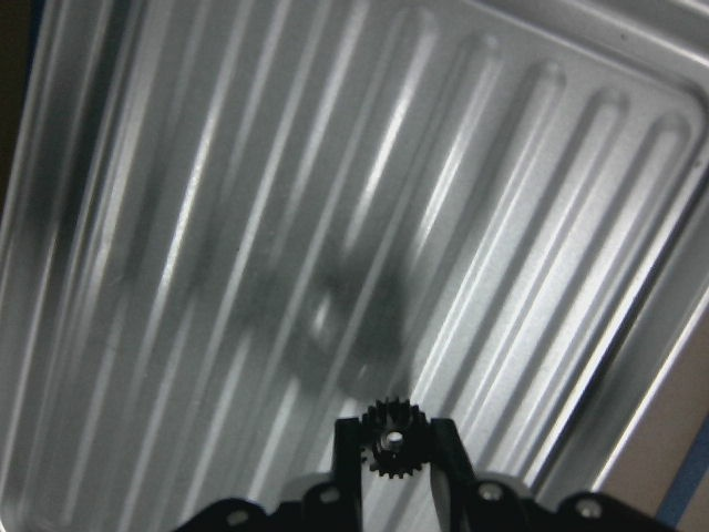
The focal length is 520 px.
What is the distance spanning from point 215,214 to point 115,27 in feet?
0.189

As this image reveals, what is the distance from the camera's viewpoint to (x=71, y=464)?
0.588 ft

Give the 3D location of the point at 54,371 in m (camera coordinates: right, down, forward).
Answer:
(-0.100, 0.035, 0.170)

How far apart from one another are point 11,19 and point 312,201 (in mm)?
97

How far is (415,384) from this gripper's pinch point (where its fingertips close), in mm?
23

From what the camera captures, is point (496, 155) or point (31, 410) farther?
point (31, 410)

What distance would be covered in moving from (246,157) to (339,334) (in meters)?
0.062

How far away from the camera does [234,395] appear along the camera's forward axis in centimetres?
17.3

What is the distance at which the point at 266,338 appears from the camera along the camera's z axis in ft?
0.549

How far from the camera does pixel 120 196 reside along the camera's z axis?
0.155 m

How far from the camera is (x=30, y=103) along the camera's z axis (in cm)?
14.7

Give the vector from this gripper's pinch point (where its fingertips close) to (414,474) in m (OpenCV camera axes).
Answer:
(0.009, 0.016, 0.021)

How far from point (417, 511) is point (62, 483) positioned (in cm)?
12.6

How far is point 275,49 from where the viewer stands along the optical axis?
0.144 m

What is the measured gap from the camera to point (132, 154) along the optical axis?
5.96 inches

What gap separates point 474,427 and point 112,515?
0.134 meters

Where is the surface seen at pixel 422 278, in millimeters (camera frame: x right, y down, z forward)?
(21, 4, 162)

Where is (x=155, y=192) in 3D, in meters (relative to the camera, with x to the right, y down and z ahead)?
(-0.060, -0.022, 0.154)

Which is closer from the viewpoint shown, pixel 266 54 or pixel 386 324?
pixel 266 54

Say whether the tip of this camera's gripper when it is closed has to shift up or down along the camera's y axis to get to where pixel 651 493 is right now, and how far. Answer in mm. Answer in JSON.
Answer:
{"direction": "down", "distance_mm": 25}

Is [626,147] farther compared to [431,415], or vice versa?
[431,415]

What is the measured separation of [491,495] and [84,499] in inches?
5.87

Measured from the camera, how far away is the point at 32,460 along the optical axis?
17.9 centimetres

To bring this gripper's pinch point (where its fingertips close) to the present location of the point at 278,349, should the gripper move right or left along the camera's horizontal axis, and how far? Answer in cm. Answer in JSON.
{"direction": "left", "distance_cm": 3.7}

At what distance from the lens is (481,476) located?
12.1 cm
